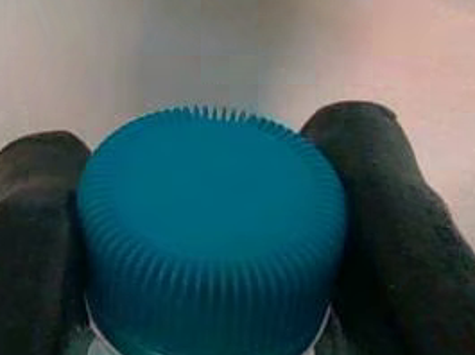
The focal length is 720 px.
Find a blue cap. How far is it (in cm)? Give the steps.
Pixel: (212, 212)
Edge pixels: (88, 246), (341, 246)
Apparent size = 341 − 88 = 253 px
True size ≈ 2.6 cm
Depth = focal length × true size / apparent size = 720 × 2.6 / 253 = 7.4 cm
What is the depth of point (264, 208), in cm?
7.7
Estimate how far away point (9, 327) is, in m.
0.062
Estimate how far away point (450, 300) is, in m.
0.063
